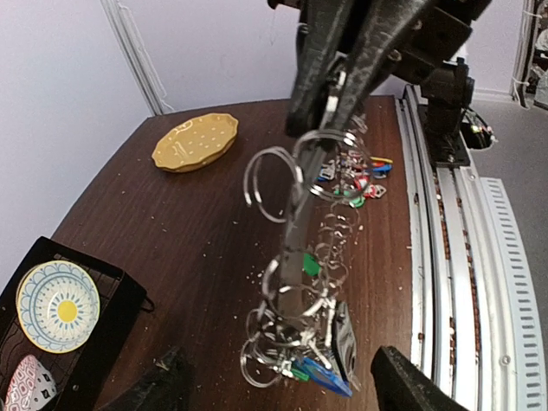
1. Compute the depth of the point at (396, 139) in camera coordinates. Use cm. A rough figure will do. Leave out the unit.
48
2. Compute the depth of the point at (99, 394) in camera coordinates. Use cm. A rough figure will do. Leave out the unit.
26
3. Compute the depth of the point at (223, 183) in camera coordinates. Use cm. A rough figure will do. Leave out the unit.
50
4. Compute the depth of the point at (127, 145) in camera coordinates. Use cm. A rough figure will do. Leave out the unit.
71
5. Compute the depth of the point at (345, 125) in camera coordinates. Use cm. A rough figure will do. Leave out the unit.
8
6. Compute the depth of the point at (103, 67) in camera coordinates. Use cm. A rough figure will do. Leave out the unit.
64
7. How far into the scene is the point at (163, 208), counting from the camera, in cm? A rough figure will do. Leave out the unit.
49
